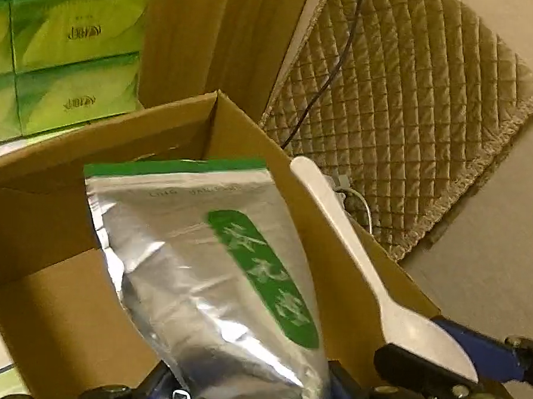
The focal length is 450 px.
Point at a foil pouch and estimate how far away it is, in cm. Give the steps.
Location: (201, 245)
Edges: (147, 340), (313, 291)
Apparent size = sqrt((313 - 147)^2 + (340 - 291)^2) = 173 px
Physical size: about 5.5 cm
Depth = focal length * physical size / apparent size = 450 * 5.5 / 173 = 14.3 cm
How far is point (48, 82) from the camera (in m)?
0.38
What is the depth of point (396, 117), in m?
0.68
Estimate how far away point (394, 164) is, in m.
0.70
